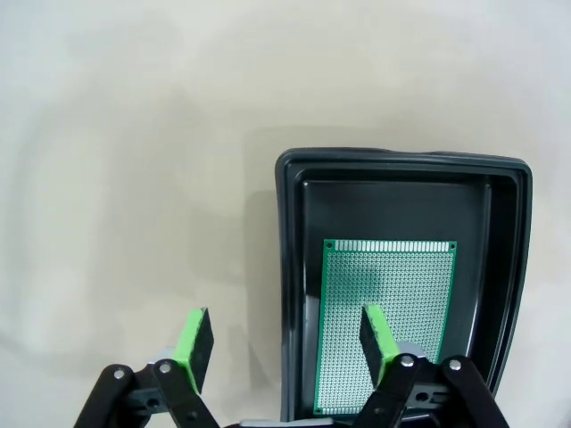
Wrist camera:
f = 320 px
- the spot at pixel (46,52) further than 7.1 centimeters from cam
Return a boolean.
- true
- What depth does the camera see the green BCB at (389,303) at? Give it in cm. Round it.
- 17 centimeters
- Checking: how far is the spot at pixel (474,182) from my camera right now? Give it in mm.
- 162 millimeters
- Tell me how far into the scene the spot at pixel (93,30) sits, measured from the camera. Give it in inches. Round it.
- 6 inches
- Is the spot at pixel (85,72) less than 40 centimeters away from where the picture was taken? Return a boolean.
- true
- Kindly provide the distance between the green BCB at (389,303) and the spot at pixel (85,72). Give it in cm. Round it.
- 24 centimeters
